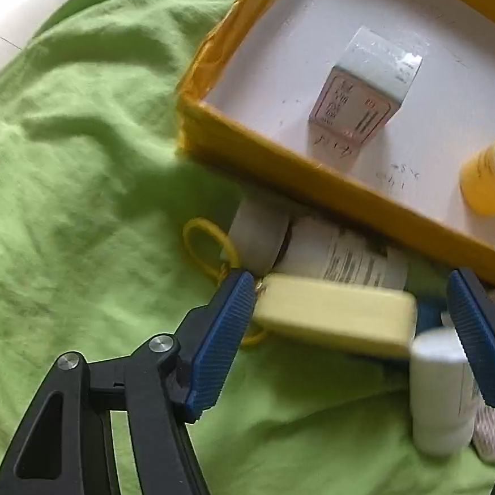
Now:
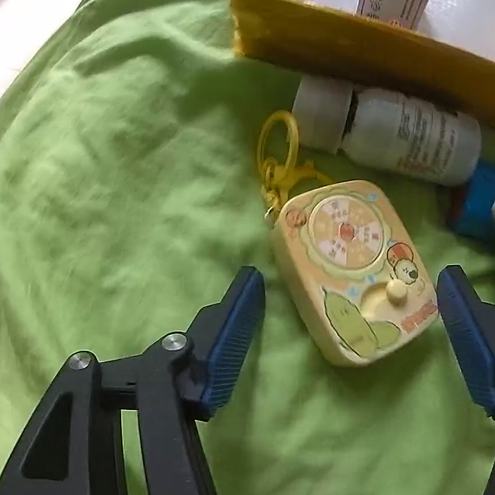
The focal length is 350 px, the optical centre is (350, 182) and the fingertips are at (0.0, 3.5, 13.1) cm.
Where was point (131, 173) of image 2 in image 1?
[72, 267]
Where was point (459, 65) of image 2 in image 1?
[395, 217]
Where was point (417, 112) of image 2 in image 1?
[347, 255]
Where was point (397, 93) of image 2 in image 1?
[332, 227]
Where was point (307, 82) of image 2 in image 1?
[245, 208]
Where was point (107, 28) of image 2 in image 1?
[59, 77]
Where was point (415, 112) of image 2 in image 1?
[345, 256]
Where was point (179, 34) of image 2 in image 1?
[123, 120]
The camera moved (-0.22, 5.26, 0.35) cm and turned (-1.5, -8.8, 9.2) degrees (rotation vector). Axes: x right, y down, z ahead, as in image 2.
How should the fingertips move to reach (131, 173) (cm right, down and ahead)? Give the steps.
Same point in image 1: (72, 267)
Lens distortion: too large to triangulate
Depth ≈ 12.0 cm
Right of the camera ≈ -8.7 cm
Down from the camera ≈ -0.4 cm
From the fingertips = (right, down, depth) − fingertips = (-8.7, -0.4, 12.0) − (0.0, 3.5, 13.1) = (-8.7, -3.9, -1.1) cm
If I closed now, would that point be between the fingertips? no
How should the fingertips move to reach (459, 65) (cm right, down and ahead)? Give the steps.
Same point in image 1: (395, 217)
Lens distortion: large, but it has little effect on this depth
Corrected for the turn = (395, 217) rotated by (1.5, 8.8, -9.2) degrees = (455, 197)
Shift in y = 197 − 65 = 132 px
Pixels from centre = 197 − 182 = 15 px
Depth = (focal length × move down − pixels from centre × move ahead) / shift = (350 × 5.26 − 15 × 0.35) / 132 = (1841 − 5.25) / 132 = 1835.75 / 132 = 13.9 cm
Right of the camera ≈ 4.7 cm
Down from the camera ≈ -5.0 cm
From the fingertips = (right, down, depth) − fingertips = (4.7, -5.0, 13.9) − (0.0, 3.5, 13.1) = (4.7, -8.5, 0.8) cm
If I closed now, would that point be between the fingertips? no
